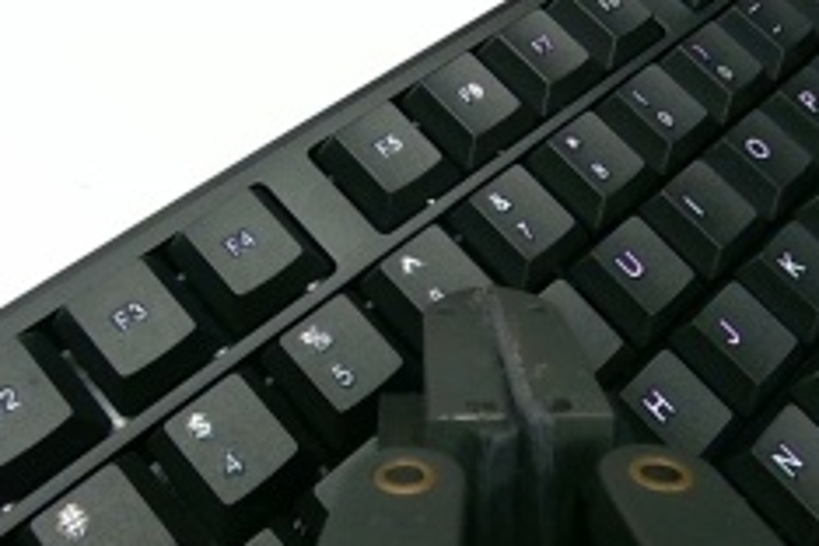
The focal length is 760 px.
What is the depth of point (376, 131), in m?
0.124
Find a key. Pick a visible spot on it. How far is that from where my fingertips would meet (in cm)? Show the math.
Where the fingertips would meet: pixel (488, 352), depth: about 11.4 cm
Key: pixel (250, 264), depth: about 11.0 cm
Forward = object depth - fingertip depth = 11.0 - 11.4 = -0.4 cm
Right of the fingertips: about -3.5 cm
Down from the fingertips: about -1.3 cm
Total distance = sqrt(forward^2 + right^2 + down^2) = sqrt((-0.4)^2 + (-3.5)^2 + (-1.3)^2) = 3.8 cm
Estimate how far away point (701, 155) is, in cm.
13.9
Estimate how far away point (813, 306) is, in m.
0.125
